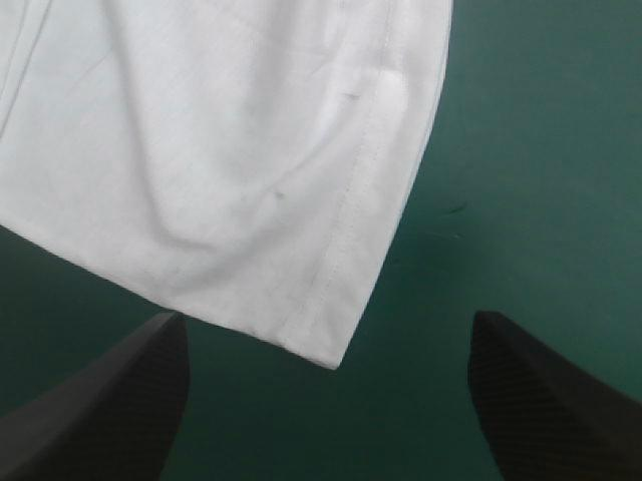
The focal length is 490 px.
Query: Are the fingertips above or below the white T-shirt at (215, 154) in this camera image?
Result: below
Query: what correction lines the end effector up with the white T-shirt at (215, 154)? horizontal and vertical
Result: 0.045 m left, then 0.025 m up
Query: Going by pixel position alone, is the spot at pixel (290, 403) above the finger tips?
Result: no
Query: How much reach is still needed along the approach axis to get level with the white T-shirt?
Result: 0.097 m
